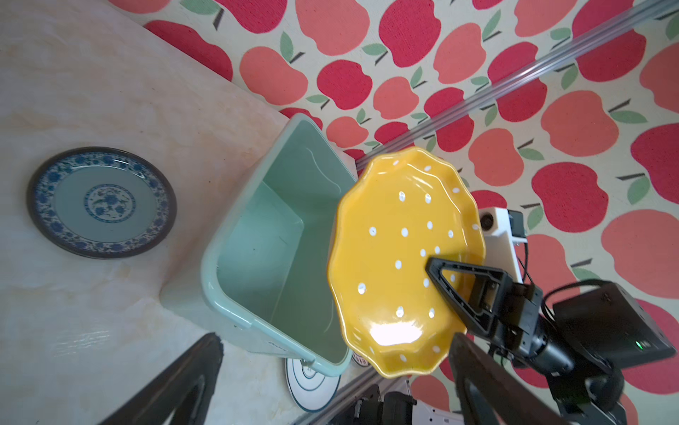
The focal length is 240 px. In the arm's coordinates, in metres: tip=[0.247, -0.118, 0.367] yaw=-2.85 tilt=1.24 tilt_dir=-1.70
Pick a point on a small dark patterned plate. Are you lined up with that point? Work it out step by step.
Small dark patterned plate: at (100, 198)
Going straight down, the gripper lands at: (106, 366)
Offset right in the image: about -0.082 m
Offset up in the image: about 0.184 m
Image right, in the arm's axes = (cos(yaw), sin(yaw)) = (cos(-2.85), sin(-2.85)) = (-0.958, -0.287)
Image up, in the arm's axes = (-sin(yaw), cos(yaw)) = (0.287, -0.958)
Move = offset right * image right + offset up * image up = -0.082 * (-0.958, -0.287) + 0.184 * (0.287, -0.958) = (0.131, -0.153) m
Target = tip + move = (0.247, -0.118) + (0.131, -0.153) = (0.378, -0.271) m
Length of the move = sqrt(0.131^2 + (-0.153)^2) = 0.201 m
Lined up (within 0.02 m)? 0.201 >= 0.02, so no
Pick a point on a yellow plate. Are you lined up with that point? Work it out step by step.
Yellow plate: at (408, 211)
Going straight down, the gripper lands at: (106, 366)
Offset right in the image: about 0.125 m
Offset up in the image: about 0.118 m
Image right, in the arm's axes = (cos(yaw), sin(yaw)) = (cos(-2.85), sin(-2.85)) = (-0.958, -0.287)
Image up, in the arm's axes = (-sin(yaw), cos(yaw)) = (0.287, -0.958)
Move = offset right * image right + offset up * image up = 0.125 * (-0.958, -0.287) + 0.118 * (0.287, -0.958) = (-0.086, -0.149) m
Target = tip + move = (0.247, -0.118) + (-0.086, -0.149) = (0.161, -0.267) m
Length of the move = sqrt((-0.086)^2 + (-0.149)^2) = 0.172 m
Lined up (within 0.02 m)? 0.172 >= 0.02, so no
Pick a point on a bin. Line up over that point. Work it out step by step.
Bin: at (251, 289)
Going straight down, the gripper lands at: (106, 366)
Offset right in the image: about 0.173 m
Offset up in the image: about 0.118 m
Image right, in the arm's axes = (cos(yaw), sin(yaw)) = (cos(-2.85), sin(-2.85)) = (-0.958, -0.287)
Image up, in the arm's axes = (-sin(yaw), cos(yaw)) = (0.287, -0.958)
Move = offset right * image right + offset up * image up = 0.173 * (-0.958, -0.287) + 0.118 * (0.287, -0.958) = (-0.132, -0.163) m
Target = tip + move = (0.247, -0.118) + (-0.132, -0.163) = (0.115, -0.281) m
Length of the move = sqrt((-0.132)^2 + (-0.163)^2) = 0.210 m
Already lined up (within 0.02 m)? 0.210 >= 0.02, so no
